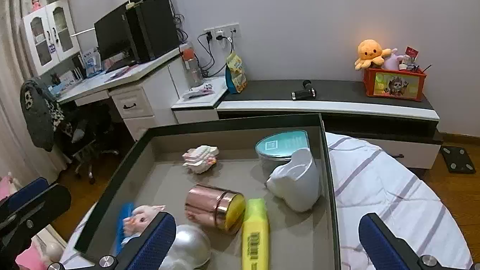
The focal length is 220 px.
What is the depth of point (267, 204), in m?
0.252
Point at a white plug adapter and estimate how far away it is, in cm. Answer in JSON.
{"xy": [299, 179], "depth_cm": 21.1}
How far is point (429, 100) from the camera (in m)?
1.102
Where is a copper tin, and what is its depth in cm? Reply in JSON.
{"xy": [215, 208], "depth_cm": 20.2}
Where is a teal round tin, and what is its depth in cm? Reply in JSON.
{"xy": [283, 145], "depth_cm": 27.4}
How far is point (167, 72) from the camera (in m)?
1.130
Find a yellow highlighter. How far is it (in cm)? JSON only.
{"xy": [256, 247], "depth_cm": 19.6}
